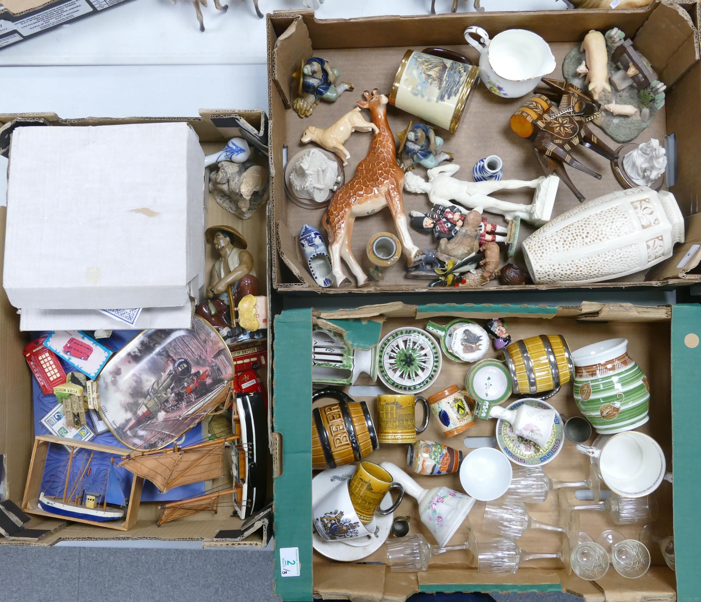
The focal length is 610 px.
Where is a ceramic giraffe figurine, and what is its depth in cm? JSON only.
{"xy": [369, 196], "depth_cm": 91.8}
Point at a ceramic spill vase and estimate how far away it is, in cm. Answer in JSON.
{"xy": [606, 238], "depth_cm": 87.3}
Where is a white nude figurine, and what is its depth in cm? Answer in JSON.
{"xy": [482, 190], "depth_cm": 94.8}
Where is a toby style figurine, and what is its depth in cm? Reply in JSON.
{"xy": [228, 283], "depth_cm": 95.1}
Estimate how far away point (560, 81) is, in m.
0.957
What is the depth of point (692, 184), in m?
0.922
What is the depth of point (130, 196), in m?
0.873
